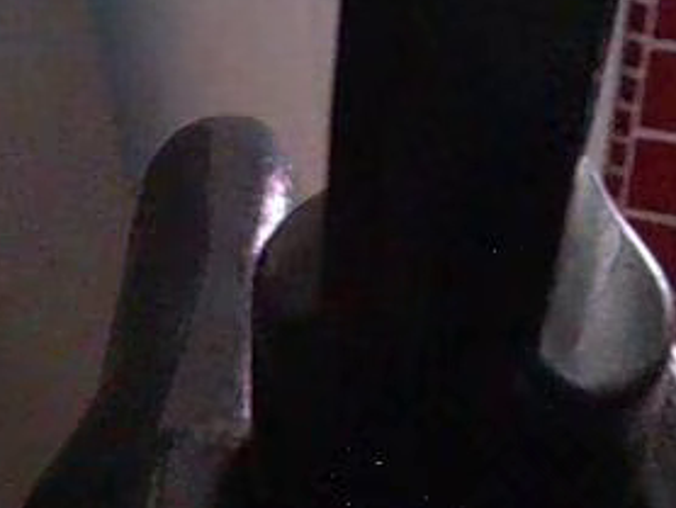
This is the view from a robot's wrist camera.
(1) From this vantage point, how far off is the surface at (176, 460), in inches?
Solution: 2.5 inches
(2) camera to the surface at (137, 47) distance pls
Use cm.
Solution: 64.6 centimeters
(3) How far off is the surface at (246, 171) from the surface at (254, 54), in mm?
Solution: 530 millimeters
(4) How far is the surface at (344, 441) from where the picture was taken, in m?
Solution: 0.059 meters
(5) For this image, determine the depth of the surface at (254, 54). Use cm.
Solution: 60.8 centimeters
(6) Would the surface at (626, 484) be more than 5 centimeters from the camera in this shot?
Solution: Yes
